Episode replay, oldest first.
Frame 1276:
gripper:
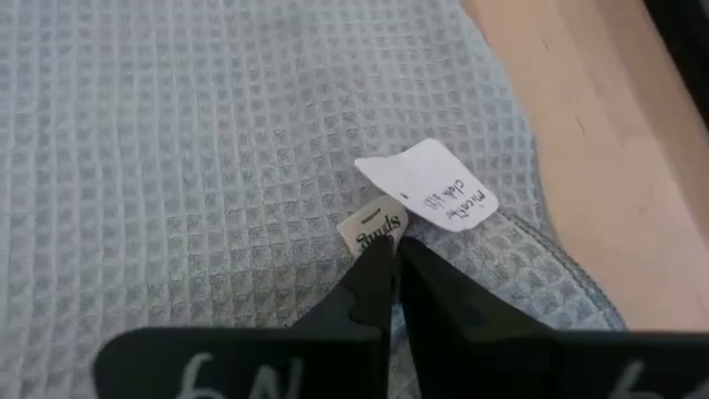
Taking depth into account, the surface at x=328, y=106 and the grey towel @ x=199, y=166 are 2 in apart.
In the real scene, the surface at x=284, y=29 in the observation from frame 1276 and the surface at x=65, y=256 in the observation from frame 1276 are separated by 4 in, point to point.
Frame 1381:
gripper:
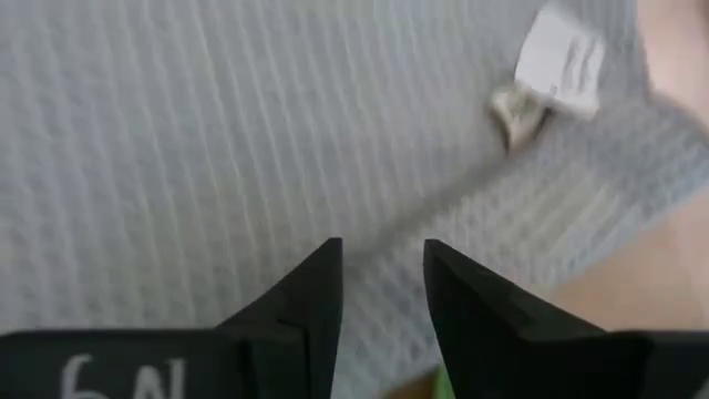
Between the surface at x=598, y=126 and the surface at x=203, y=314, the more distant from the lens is the surface at x=598, y=126.
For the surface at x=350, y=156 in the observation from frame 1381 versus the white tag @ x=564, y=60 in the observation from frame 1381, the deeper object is the white tag @ x=564, y=60 in the observation from frame 1381.
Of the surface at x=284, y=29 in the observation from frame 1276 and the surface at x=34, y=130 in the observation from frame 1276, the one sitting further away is the surface at x=284, y=29 in the observation from frame 1276.
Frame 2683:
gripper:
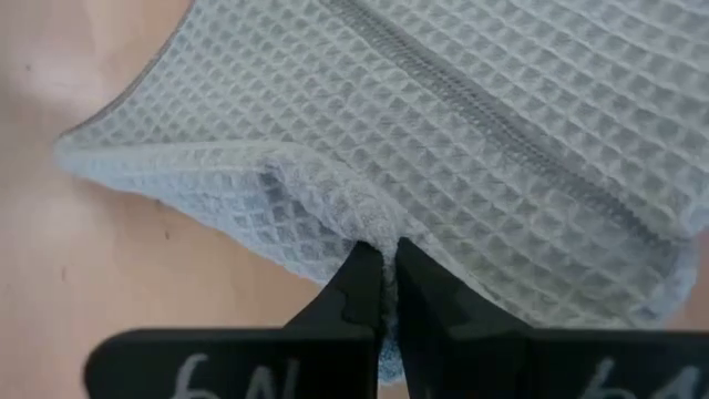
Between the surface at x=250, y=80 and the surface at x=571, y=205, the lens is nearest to the surface at x=571, y=205.
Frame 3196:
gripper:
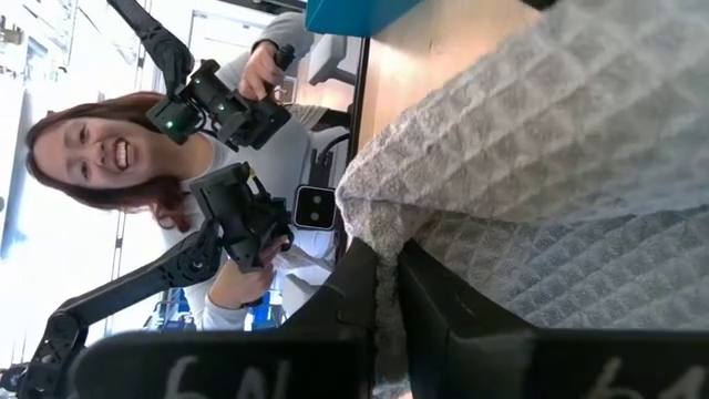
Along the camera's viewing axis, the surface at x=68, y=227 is 111 in out.
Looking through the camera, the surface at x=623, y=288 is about 4 in away.
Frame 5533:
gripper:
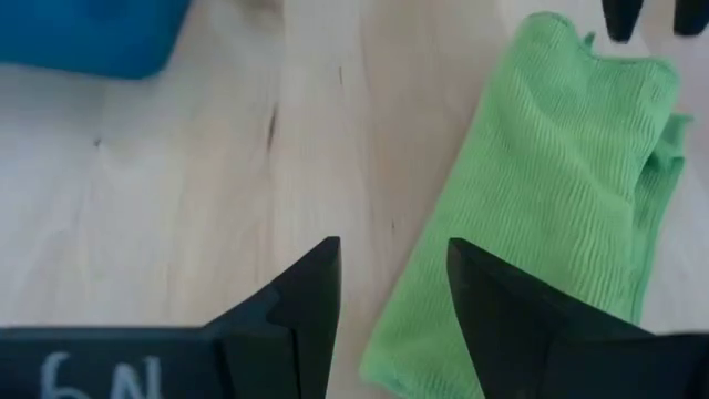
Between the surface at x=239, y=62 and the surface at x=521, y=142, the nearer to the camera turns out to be the surface at x=521, y=142.
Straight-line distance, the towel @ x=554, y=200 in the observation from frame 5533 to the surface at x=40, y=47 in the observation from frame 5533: 10 in.
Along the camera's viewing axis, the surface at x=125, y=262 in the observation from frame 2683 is 6 in out.
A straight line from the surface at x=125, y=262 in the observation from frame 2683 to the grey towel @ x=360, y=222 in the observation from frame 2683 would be 5 in long.
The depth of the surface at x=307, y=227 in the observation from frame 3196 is 15 in.
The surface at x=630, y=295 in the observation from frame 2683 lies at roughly 4 in from the camera.
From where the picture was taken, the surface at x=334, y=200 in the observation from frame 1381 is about 5 in away.
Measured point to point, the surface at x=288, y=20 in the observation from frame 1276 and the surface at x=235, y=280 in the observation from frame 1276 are 4 in apart.
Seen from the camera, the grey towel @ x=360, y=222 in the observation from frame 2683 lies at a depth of 4 in.
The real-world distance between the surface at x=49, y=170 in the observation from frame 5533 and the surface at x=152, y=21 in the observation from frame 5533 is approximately 3 in.
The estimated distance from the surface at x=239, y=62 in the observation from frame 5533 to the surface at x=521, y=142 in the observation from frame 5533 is 6 in.
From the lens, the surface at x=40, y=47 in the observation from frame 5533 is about 7 in away.
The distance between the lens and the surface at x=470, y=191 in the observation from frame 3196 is 4 in.
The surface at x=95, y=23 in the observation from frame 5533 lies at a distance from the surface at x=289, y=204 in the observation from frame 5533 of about 5 in.
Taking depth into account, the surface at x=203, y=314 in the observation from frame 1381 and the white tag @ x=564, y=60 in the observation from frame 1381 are 7 in apart.
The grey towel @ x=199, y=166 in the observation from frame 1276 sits 5 in from the camera.
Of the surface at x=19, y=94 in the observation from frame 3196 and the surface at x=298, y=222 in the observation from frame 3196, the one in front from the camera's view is the surface at x=298, y=222 in the observation from frame 3196.
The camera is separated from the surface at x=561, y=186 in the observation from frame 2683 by 4 in.
